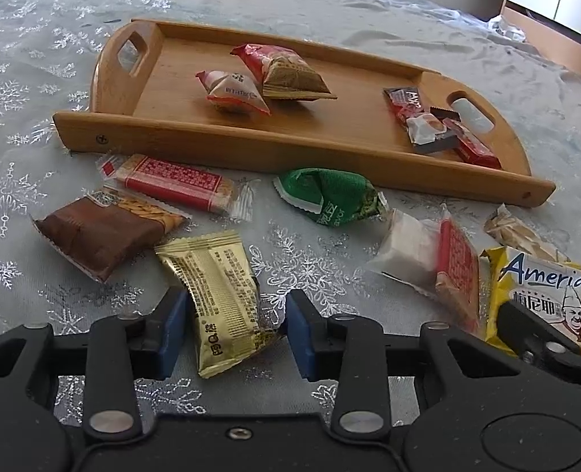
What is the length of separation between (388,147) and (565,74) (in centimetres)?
100.3

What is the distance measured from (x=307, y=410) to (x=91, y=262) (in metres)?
0.100

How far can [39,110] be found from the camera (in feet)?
0.850

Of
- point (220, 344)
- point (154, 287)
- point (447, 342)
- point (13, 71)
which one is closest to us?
point (447, 342)

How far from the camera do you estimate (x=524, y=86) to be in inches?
27.26

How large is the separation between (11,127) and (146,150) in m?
0.103

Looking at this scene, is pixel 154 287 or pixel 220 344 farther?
pixel 154 287

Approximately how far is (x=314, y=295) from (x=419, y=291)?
2.21 inches

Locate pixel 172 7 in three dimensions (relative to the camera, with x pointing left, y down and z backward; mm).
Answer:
(159, -317, -516)

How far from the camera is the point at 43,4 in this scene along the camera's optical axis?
0.446 m

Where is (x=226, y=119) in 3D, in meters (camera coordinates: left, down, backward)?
(0.046, -0.084, -0.299)

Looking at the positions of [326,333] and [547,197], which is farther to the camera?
[547,197]

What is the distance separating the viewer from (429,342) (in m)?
0.094

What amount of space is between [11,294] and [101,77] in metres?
0.173

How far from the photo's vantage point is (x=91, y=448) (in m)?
0.053

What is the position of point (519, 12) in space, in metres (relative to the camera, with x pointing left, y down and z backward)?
(-0.963, -0.861, -1.375)

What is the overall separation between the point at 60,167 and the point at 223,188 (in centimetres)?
9.6

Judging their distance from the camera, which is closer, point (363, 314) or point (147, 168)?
point (363, 314)

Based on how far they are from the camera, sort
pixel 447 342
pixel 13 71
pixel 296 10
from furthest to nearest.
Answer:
pixel 296 10
pixel 13 71
pixel 447 342

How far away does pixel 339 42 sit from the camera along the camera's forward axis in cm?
56.3

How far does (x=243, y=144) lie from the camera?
0.819 feet

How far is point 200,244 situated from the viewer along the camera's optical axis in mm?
190

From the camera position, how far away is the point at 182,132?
23.8 cm
